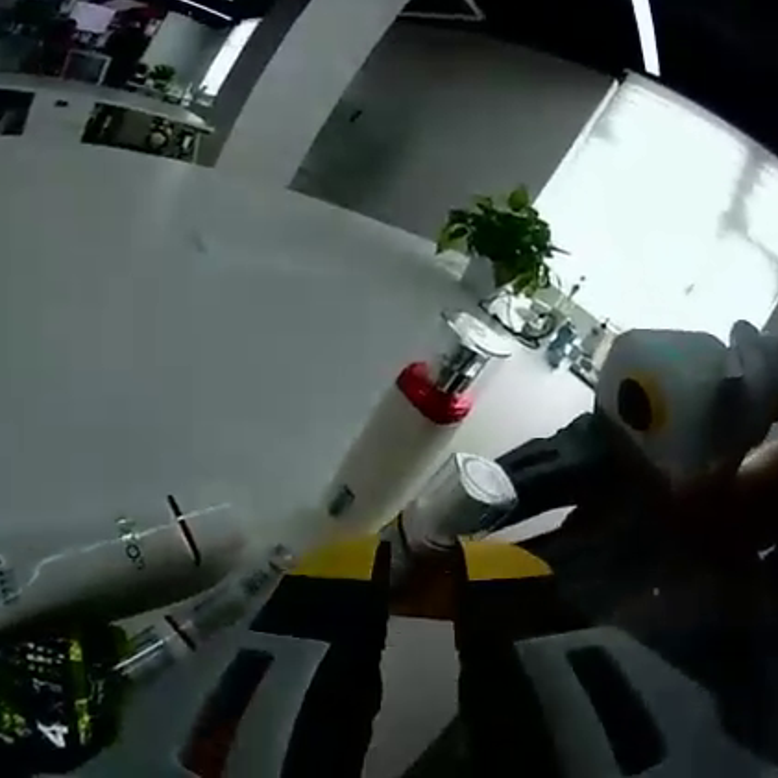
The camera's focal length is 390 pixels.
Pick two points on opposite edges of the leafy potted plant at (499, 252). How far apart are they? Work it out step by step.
Real size ≈ 31.7 cm
Edges: (476, 202), (519, 293)
Size in the image = sqrt((519 - 476)^2 + (293 - 202)^2) = 101 px
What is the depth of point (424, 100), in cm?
259.6
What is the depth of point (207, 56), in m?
3.26
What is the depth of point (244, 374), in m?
0.33
